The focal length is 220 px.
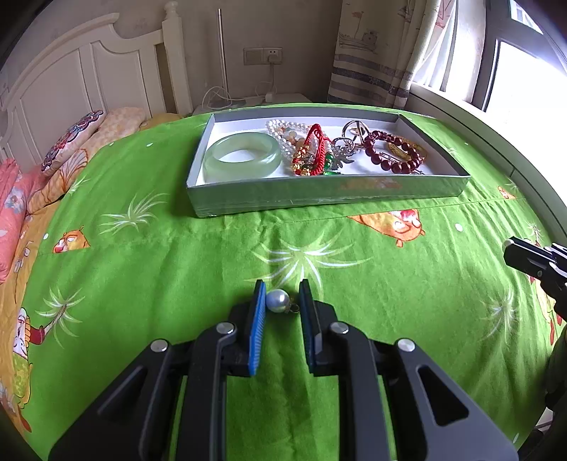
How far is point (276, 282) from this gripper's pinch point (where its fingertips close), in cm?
0.7

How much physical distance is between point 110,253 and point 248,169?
14.5cm

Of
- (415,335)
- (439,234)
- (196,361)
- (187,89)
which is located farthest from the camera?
(187,89)

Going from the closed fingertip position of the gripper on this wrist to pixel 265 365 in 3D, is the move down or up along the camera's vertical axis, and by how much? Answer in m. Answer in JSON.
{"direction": "down", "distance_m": 0.036}

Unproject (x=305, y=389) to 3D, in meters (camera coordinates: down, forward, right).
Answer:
(0.082, 0.093, 0.012)

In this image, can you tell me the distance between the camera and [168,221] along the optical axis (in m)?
0.167

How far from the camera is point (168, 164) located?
0.224m

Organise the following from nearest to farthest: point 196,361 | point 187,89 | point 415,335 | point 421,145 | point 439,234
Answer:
point 196,361
point 415,335
point 439,234
point 421,145
point 187,89

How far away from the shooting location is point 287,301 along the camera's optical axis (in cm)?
11.6

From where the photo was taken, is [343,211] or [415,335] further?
[343,211]

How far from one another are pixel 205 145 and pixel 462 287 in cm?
27.5

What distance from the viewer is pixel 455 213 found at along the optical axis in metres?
0.178

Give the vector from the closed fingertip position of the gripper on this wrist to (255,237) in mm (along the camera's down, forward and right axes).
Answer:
(-32, 26, -19)

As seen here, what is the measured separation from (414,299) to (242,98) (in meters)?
1.010

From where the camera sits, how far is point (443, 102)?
382 millimetres

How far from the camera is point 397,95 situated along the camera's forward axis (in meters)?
0.476

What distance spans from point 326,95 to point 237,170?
1.036 m

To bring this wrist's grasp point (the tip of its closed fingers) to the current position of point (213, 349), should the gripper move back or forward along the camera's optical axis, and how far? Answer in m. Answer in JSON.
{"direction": "back", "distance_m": 0.063}

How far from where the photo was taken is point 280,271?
0.139m

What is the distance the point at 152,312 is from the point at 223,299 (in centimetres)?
5.0

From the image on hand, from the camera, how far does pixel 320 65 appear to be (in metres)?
0.811

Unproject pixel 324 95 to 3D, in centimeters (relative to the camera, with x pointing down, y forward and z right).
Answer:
(-70.6, 94.0, 21.5)

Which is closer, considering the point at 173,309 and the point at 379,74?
the point at 173,309

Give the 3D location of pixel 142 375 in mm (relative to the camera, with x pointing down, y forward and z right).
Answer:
(50, 53, -49)

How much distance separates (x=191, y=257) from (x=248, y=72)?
3.258 feet

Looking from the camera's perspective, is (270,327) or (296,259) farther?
(296,259)

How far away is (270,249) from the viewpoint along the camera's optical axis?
0.150m
